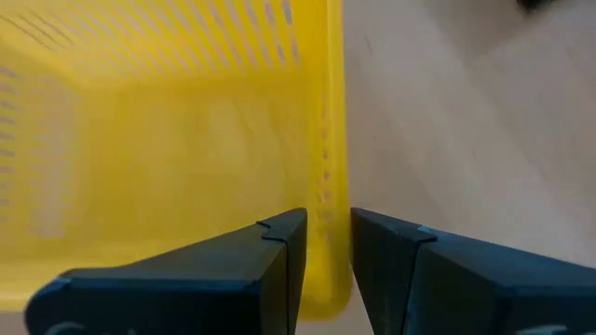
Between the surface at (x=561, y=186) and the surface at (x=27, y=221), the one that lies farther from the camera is the surface at (x=27, y=221).
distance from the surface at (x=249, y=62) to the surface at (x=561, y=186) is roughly 7 inches
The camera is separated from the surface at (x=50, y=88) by 7 inches.
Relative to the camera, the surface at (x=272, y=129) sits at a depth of 7 inches.
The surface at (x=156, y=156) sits 7 inches from the camera.
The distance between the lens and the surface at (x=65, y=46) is 6 inches.
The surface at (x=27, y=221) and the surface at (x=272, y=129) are 6 inches apart.
